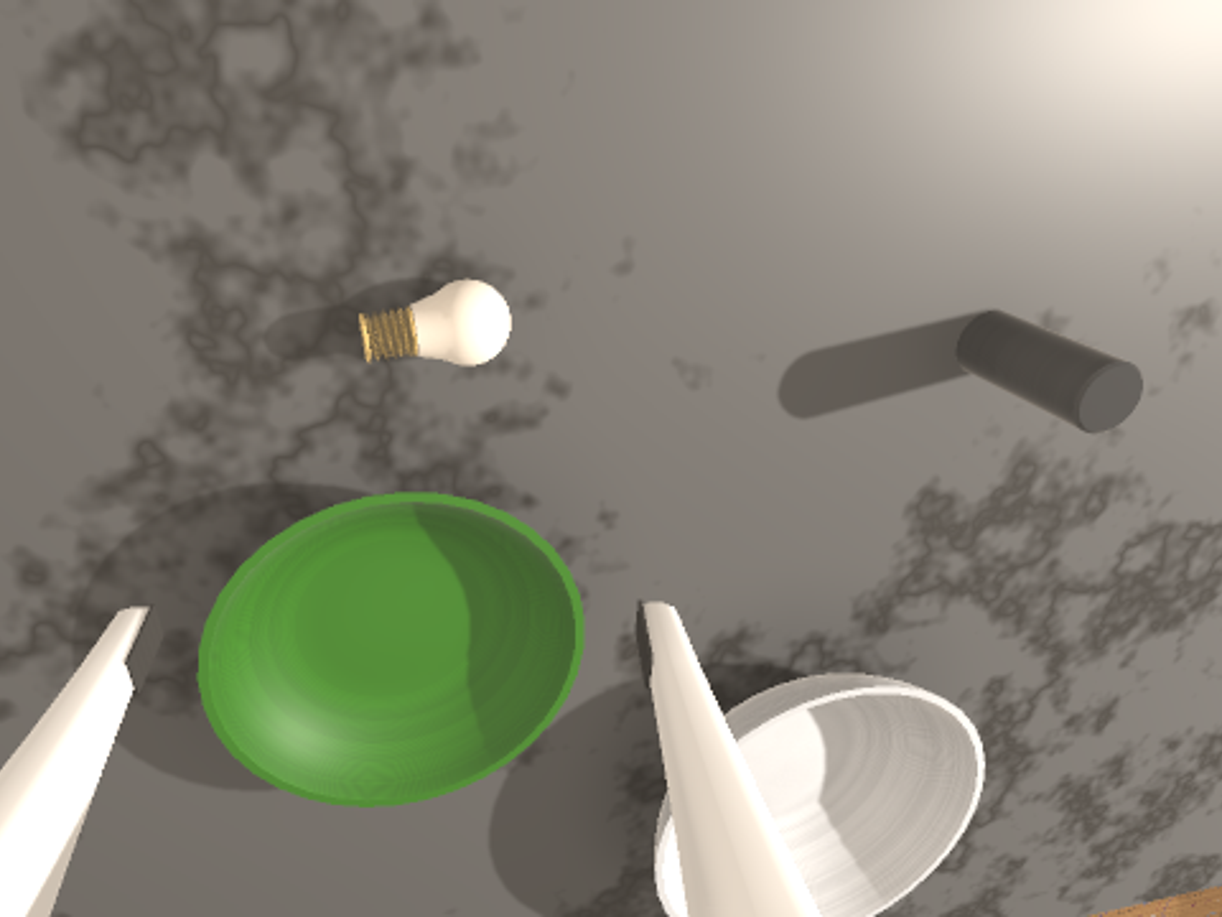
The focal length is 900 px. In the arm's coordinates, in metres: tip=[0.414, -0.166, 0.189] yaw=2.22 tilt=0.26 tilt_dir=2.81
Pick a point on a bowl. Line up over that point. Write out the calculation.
Bowl: pixel (390, 650)
Going straight down, the gripper lands at: (351, 393)
Error right in the picture: about 0.005 m
Error up in the picture: about -0.091 m
Picture right, in the arm's axes = (cos(yaw), sin(yaw)) = (cos(2.22), sin(2.22)) = (-0.605, 0.797)
Picture up, in the arm's axes = (-sin(yaw), cos(yaw)) = (-0.797, -0.605)
Move = error right * picture right + error up * picture up = 0.005 * (-0.605, 0.797) + (-0.091) * (-0.797, -0.605) = (0.070, 0.059) m
Goal = tip + move = (0.414, -0.166) + (0.070, 0.059) = (0.484, -0.107) m
Distance to move = sqrt(0.070^2 + 0.059^2) = 0.092 m
Already lined up (within 0.02 m)? 0.092 >= 0.02, so no
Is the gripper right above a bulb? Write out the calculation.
Bulb: pixel (441, 327)
Going straight down, the gripper lands at: (351, 393)
Error right in the picture: about 0.024 m
Error up in the picture: about 0.025 m
Picture right, in the arm's axes = (cos(yaw), sin(yaw)) = (cos(2.22), sin(2.22)) = (-0.605, 0.797)
Picture up, in the arm's axes = (-sin(yaw), cos(yaw)) = (-0.797, -0.605)
Move = error right * picture right + error up * picture up = 0.024 * (-0.605, 0.797) + 0.025 * (-0.797, -0.605) = (-0.034, 0.004) m
Goal = tip + move = (0.414, -0.166) + (-0.034, 0.004) = (0.380, -0.162) m
Distance to move = sqrt((-0.034)^2 + 0.004^2) = 0.034 m
Lined up (within 0.02 m)? 0.034 >= 0.02, so no
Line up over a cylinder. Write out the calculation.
Cylinder: pixel (1050, 370)
Going straight down, the gripper lands at: (351, 393)
Error right in the picture: about 0.201 m
Error up in the picture: about 0.003 m
Picture right, in the arm's axes = (cos(yaw), sin(yaw)) = (cos(2.22), sin(2.22)) = (-0.605, 0.797)
Picture up, in the arm's axes = (-sin(yaw), cos(yaw)) = (-0.797, -0.605)
Move = error right * picture right + error up * picture up = 0.201 * (-0.605, 0.797) + 0.003 * (-0.797, -0.605) = (-0.124, 0.158) m
Goal = tip + move = (0.414, -0.166) + (-0.124, 0.158) = (0.290, -0.008) m
Distance to move = sqrt((-0.124)^2 + 0.158^2) = 0.201 m
Already lined up (within 0.02 m)? 0.201 >= 0.02, so no
